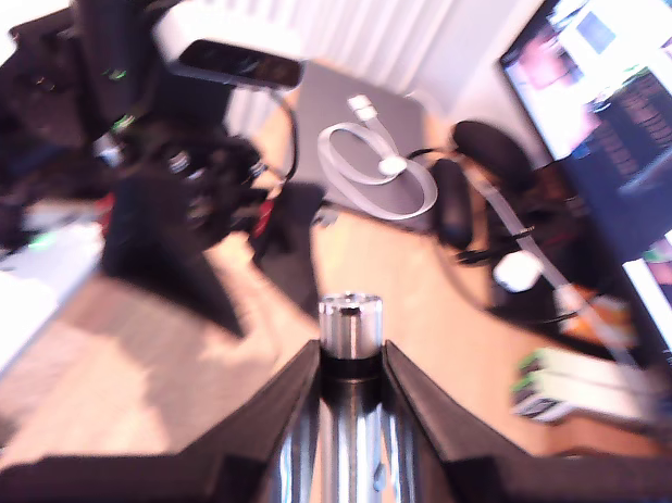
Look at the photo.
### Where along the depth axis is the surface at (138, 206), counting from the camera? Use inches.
9.0

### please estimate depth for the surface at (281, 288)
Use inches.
10.6

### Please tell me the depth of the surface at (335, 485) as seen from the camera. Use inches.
4.9

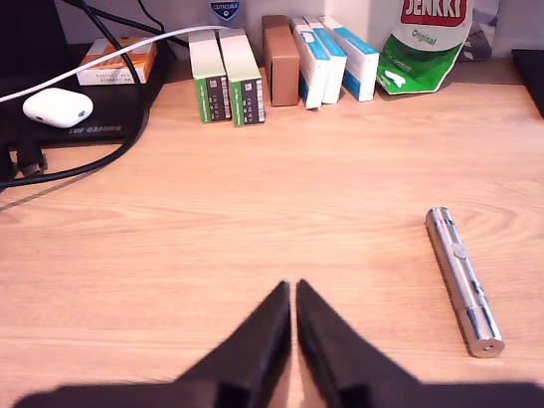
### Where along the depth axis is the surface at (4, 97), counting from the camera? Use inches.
18.1

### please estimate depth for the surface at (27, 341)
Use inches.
10.4

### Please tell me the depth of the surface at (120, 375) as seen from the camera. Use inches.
9.6

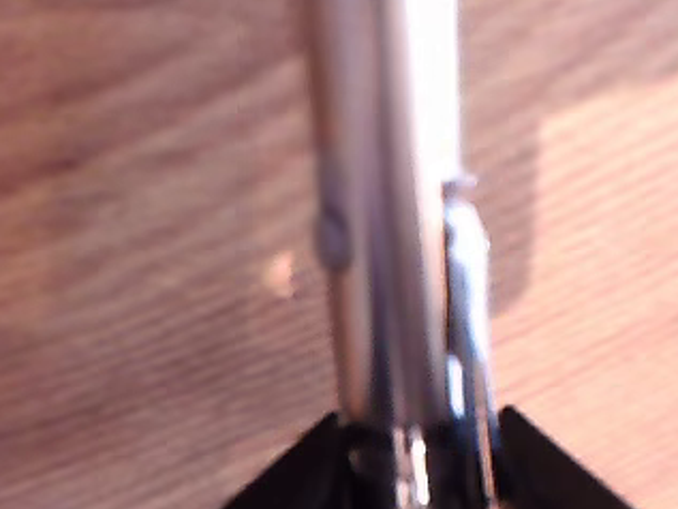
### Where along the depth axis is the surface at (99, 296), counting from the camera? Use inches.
5.3

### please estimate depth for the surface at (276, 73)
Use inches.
5.0

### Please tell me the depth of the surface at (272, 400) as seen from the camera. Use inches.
5.8

